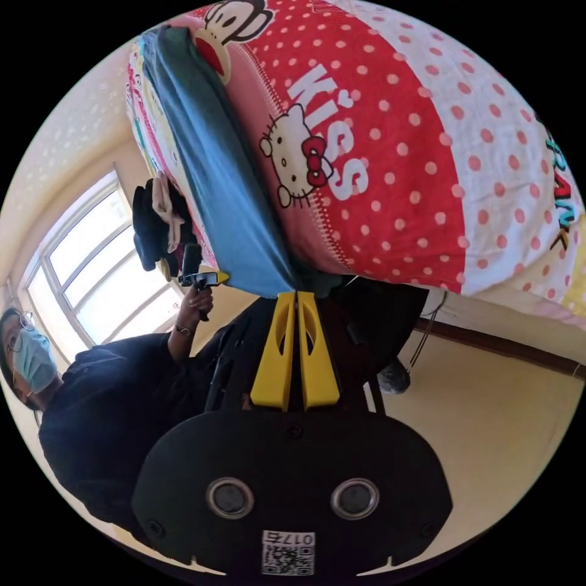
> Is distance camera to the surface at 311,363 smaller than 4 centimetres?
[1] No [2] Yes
[1] No
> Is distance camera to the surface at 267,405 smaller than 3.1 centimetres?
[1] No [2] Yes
[1] No
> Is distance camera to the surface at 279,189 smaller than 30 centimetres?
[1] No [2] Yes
[2] Yes
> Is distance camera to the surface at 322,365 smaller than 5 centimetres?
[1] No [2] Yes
[1] No
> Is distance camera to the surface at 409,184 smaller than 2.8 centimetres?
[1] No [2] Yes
[1] No
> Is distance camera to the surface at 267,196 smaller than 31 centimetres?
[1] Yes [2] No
[1] Yes
